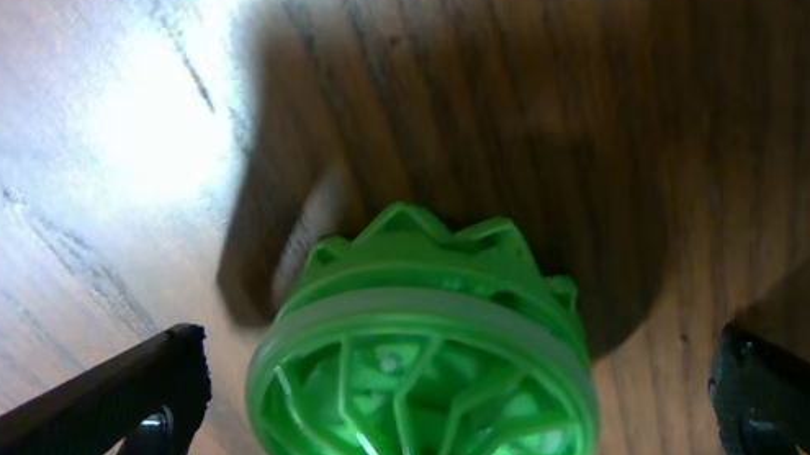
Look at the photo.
Operator: How far are the gripper fingertips from the round green toy located at (421,362) (inches)?
Robot: 1.1 inches
